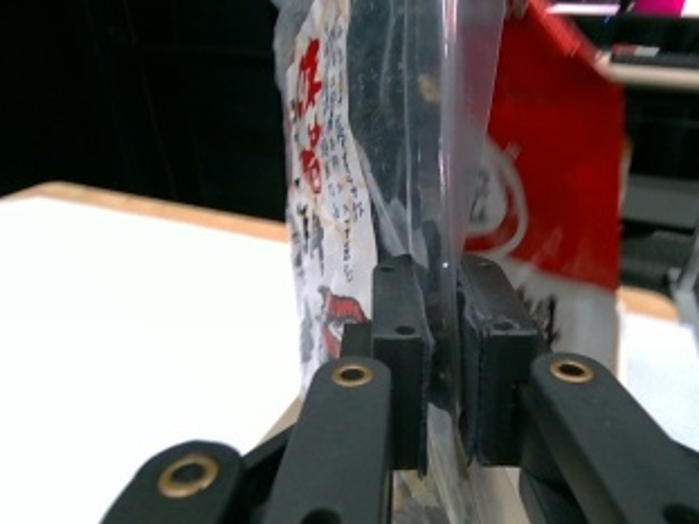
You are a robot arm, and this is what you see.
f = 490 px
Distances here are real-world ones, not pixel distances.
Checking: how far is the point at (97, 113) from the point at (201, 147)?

Approximately 305 mm.

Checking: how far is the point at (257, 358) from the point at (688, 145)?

Approximately 1613 mm.

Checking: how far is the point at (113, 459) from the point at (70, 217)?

Approximately 376 mm.

